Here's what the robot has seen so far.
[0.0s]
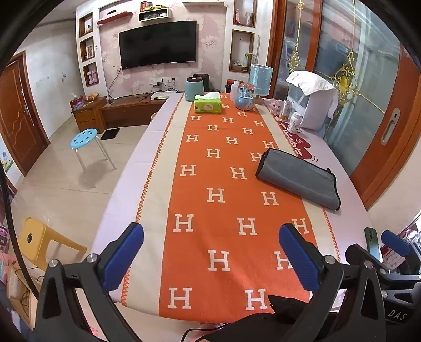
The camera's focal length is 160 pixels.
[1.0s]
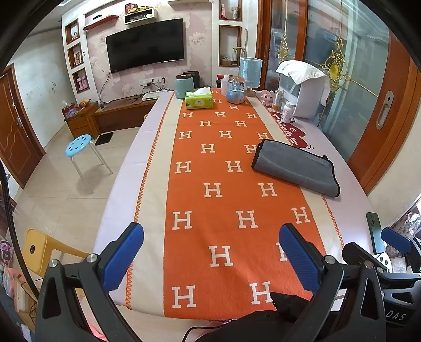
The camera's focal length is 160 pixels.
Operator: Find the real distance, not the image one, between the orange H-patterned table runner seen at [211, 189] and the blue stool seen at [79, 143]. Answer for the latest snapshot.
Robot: About 56.1 inches.
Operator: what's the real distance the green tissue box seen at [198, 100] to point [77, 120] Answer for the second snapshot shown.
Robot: I'd say 86.7 inches.
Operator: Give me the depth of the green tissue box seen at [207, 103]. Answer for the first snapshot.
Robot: Looks like 28.7 inches.
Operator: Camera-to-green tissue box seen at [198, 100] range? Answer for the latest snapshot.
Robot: Around 28.3 inches.
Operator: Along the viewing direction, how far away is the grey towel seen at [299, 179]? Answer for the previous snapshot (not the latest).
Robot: The camera is 18.2 inches from the grey towel seen at [299, 179].
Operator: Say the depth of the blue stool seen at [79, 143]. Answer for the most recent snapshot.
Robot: Maybe 43.6 inches.
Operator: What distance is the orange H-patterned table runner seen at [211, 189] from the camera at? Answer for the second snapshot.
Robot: Estimated at 16.7 inches.
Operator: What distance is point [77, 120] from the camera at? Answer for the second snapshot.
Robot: The camera is 66.4 inches from point [77, 120].
